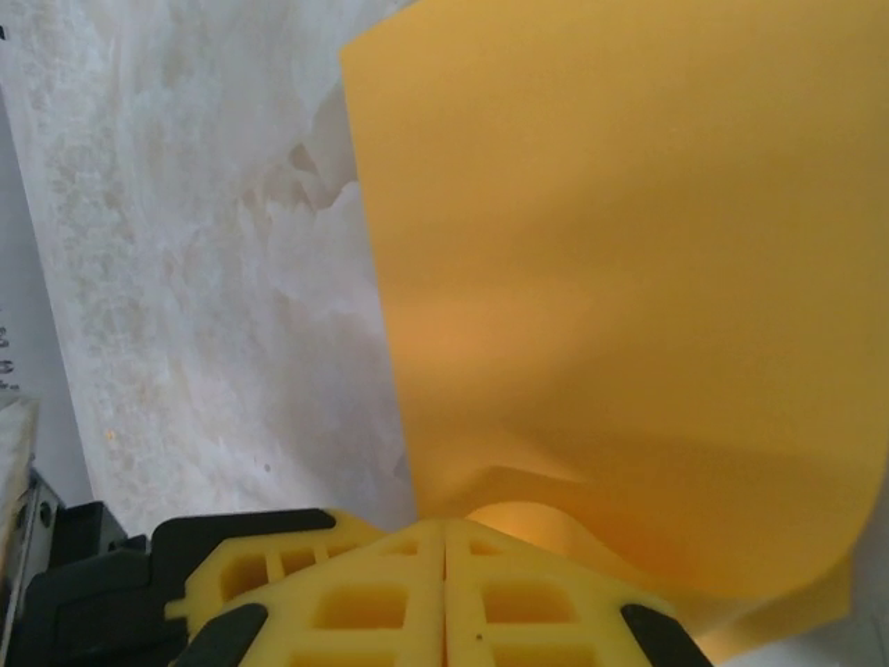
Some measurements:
Input: What's the remaining forward stroke to the paper seen at (628, 198) (cm)?
Output: Roughly 2.0 cm
Input: What planar nudge makes the fingers point straight at the paper seen at (628, 198) (cm)?
Output: Right 2.9 cm, up 5.5 cm
